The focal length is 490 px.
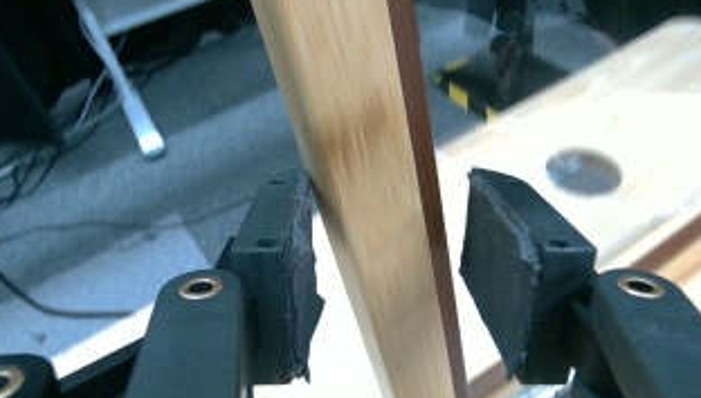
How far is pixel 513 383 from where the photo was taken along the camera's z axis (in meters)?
0.15

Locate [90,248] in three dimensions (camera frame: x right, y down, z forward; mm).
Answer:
(-684, 131, 1284)

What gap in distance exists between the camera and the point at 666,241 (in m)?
0.18

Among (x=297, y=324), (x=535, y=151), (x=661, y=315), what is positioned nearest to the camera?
(x=661, y=315)

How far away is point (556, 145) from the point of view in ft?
1.19

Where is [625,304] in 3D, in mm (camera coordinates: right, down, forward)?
(40, 15, 69)

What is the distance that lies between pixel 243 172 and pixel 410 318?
1.37 meters

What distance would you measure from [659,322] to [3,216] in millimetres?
1701

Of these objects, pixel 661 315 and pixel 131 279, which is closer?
pixel 661 315

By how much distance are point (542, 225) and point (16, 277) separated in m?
1.46

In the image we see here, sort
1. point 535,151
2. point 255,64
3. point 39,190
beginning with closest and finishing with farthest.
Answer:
1. point 535,151
2. point 39,190
3. point 255,64

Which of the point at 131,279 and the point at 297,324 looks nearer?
the point at 297,324

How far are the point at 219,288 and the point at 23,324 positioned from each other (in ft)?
4.32

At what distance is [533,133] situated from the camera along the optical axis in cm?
37.6

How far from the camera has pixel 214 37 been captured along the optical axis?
2070mm

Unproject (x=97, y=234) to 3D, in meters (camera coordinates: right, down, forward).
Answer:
(-0.680, 0.098, 1.313)

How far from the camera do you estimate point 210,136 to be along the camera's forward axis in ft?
5.19

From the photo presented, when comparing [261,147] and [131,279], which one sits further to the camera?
[261,147]

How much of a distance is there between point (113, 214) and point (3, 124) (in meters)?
0.42

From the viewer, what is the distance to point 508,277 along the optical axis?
3.51 inches

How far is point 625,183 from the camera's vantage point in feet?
1.07

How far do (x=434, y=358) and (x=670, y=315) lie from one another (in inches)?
2.63

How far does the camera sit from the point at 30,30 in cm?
164.8
